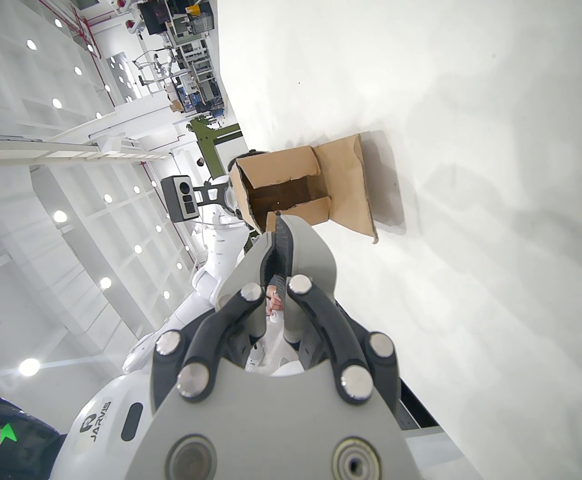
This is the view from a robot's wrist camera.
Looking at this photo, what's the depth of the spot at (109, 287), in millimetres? 4224 millimetres
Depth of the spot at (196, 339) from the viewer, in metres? 0.063 metres
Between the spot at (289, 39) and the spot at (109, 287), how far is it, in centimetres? 565.2 centimetres
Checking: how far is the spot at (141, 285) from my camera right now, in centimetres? 479.0 centimetres
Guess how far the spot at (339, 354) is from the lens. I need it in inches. 2.4 inches
